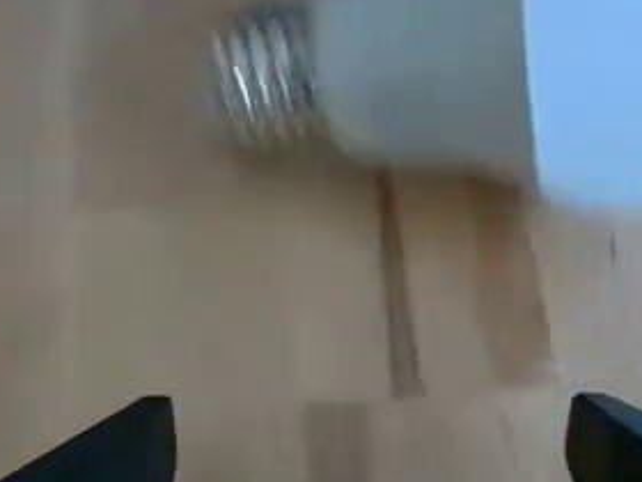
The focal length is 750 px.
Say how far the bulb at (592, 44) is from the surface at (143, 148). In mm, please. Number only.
86
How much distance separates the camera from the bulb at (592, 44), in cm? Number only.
9.5
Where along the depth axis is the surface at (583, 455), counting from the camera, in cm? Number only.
10.0
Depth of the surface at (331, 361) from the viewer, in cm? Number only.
12.5
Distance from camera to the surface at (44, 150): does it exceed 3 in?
yes
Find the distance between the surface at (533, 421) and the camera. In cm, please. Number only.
11.9
